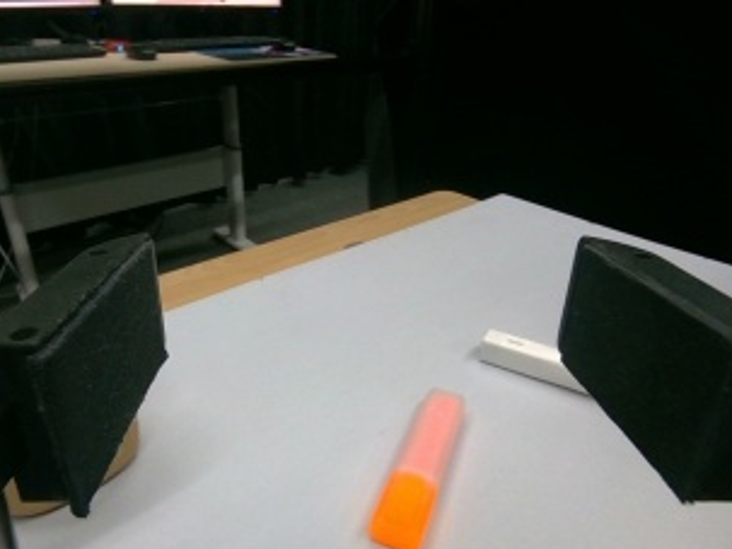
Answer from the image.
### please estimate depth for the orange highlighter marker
It's 259 mm away.

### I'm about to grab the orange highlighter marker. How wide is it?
Roughly 27 mm.

